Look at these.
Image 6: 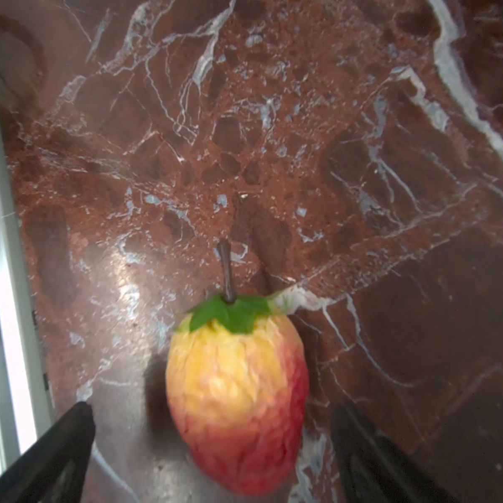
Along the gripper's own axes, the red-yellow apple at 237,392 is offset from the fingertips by 0.01 m right, 0.02 m up and 0.01 m back.
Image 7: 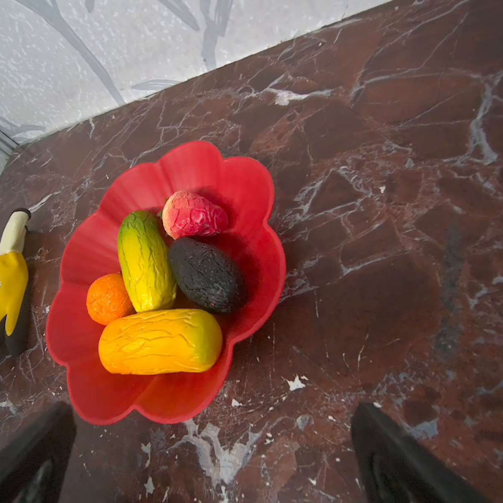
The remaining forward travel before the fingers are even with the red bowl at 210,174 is 0.23 m.
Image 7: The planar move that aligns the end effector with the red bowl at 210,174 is 0.00 m right and 0.02 m up.
